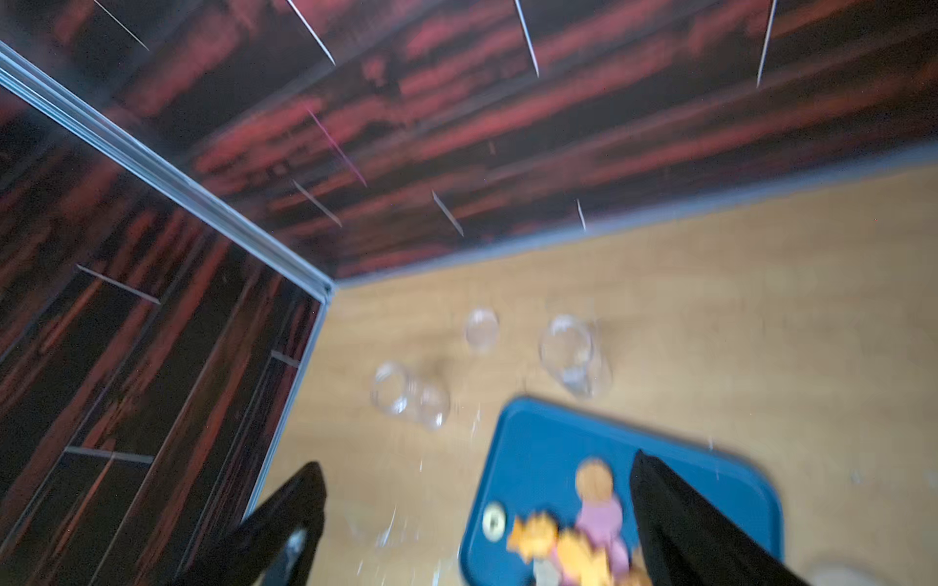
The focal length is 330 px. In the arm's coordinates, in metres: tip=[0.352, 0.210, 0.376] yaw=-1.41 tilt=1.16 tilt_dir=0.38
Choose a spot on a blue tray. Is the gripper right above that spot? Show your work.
Blue tray: at (545, 438)
Where the gripper would land: (626, 538)
Error right in the picture: about -0.076 m
Error up in the picture: about 0.104 m
Picture right, in the arm's axes = (cos(yaw), sin(yaw)) = (cos(-1.41), sin(-1.41)) = (0.160, -0.987)
Picture up, in the arm's axes = (-sin(yaw), cos(yaw)) = (0.987, 0.160)
Move = error right * picture right + error up * picture up = -0.076 * (0.160, -0.987) + 0.104 * (0.987, 0.160) = (0.090, 0.092) m
Target = tip + move = (0.352, 0.210) + (0.090, 0.092) = (0.442, 0.302) m
Length of the move = sqrt(0.090^2 + 0.092^2) = 0.129 m
Lined up (within 0.02 m)? 0.129 >= 0.02, so no
